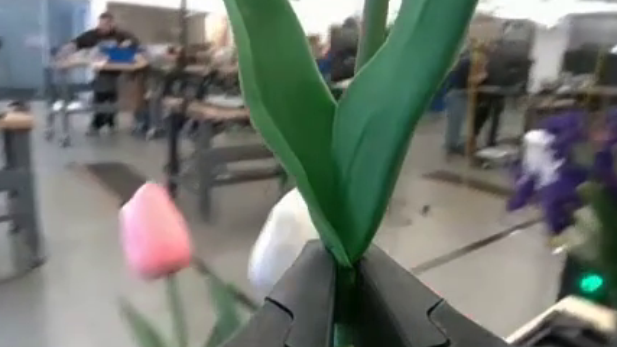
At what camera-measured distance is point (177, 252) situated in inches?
9.77

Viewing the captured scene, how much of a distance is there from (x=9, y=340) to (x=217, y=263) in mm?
1230

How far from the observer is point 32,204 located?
9.620ft

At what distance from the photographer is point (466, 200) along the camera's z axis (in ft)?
14.865

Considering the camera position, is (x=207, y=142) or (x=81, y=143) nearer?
(x=207, y=142)

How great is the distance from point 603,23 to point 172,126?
416.4 centimetres

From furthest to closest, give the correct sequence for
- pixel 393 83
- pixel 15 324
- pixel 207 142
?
pixel 207 142 > pixel 15 324 > pixel 393 83

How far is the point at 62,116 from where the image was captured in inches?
190.14

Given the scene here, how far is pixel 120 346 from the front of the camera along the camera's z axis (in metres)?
2.071

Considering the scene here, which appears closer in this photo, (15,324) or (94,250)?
(15,324)

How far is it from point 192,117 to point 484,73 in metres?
3.342

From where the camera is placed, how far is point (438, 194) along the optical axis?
15.442 ft

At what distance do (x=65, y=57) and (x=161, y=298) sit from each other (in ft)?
10.780

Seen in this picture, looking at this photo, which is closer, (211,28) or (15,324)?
(15,324)

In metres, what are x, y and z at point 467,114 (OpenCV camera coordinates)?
(1.858, -0.684, 5.536)

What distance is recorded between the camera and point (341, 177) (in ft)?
0.323

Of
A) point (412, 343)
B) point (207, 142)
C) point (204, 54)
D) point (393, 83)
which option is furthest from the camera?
point (204, 54)

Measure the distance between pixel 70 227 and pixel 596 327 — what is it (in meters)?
3.469

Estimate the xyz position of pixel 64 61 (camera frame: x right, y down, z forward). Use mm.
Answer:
(-2473, -1133, 4691)

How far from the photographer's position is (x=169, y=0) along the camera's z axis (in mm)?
4615

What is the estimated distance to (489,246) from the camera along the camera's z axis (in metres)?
3.506

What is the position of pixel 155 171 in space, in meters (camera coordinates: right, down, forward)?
(-1.544, -0.021, 4.683)

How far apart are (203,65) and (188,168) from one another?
36.43 inches
